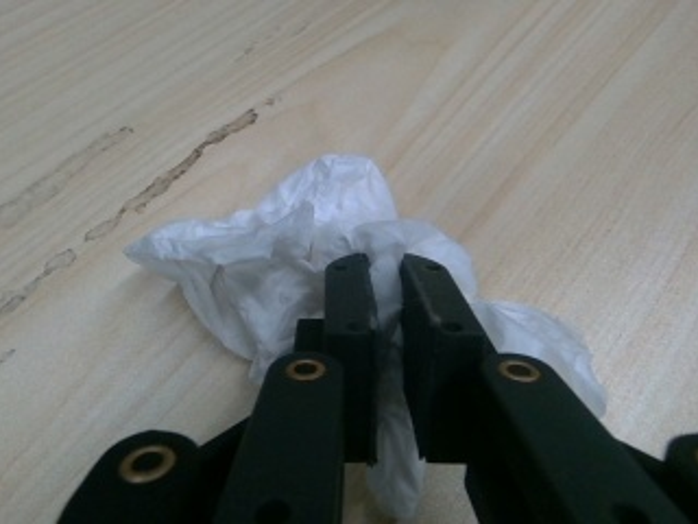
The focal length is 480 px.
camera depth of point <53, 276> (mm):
119
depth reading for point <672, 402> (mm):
108
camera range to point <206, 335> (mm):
100
